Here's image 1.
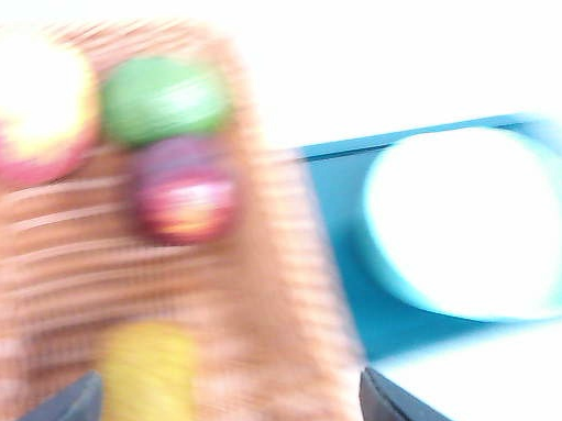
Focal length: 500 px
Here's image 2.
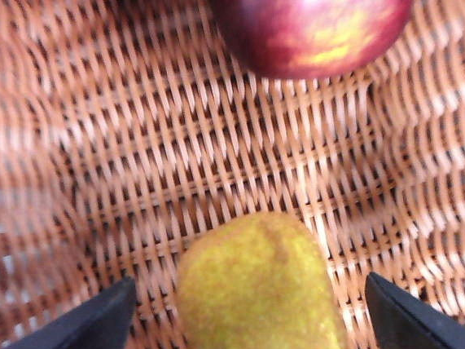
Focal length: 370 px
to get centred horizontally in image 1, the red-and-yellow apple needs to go right.
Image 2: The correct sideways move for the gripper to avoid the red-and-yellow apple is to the left.
